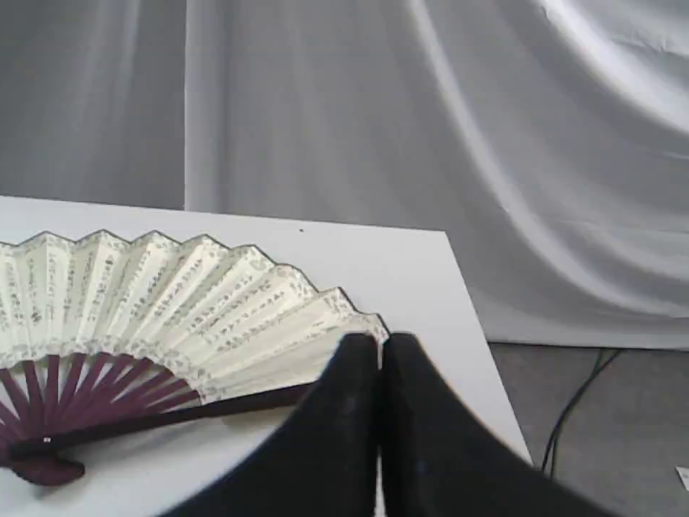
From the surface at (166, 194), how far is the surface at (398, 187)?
My estimate is 545 mm.
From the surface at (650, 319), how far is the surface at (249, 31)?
My estimate is 1329 mm.
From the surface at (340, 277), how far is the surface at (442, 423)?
My estimate is 643 mm.
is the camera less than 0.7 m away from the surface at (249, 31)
Nope
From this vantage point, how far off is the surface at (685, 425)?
Estimated at 1674 mm.
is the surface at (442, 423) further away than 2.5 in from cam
Yep
